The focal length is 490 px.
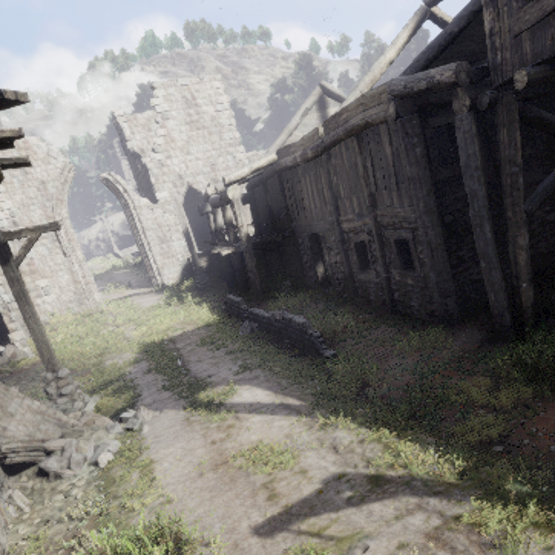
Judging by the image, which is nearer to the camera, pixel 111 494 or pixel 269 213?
pixel 111 494

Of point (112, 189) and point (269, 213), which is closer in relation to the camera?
point (269, 213)

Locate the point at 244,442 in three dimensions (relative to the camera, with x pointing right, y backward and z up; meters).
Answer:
(-0.57, -8.63, -2.98)

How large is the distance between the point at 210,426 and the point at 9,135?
19.9 ft

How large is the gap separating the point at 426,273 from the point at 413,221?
1.36 m

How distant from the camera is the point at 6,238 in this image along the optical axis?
12.8m

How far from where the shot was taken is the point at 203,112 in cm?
3204

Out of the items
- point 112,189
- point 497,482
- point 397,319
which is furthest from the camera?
point 112,189

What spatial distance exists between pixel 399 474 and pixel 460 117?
23.8ft

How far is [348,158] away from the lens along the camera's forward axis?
15.0m

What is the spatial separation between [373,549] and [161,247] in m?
27.5

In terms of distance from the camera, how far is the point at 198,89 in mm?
32000

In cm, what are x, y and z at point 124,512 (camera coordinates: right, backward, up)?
(-235, -758, -369)

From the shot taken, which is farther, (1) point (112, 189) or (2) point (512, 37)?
(1) point (112, 189)

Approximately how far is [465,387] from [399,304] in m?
5.98

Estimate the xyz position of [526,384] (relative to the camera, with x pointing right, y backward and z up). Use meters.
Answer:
(4.36, -7.91, -1.85)

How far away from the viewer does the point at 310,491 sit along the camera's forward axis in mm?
6526

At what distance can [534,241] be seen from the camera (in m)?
13.0

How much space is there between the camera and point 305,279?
2127cm

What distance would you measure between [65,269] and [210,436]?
74.5 feet

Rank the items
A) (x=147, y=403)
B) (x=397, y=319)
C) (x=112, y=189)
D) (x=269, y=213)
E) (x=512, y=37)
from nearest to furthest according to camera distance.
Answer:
1. (x=512, y=37)
2. (x=147, y=403)
3. (x=397, y=319)
4. (x=269, y=213)
5. (x=112, y=189)

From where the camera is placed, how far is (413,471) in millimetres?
6195

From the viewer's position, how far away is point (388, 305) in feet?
47.2
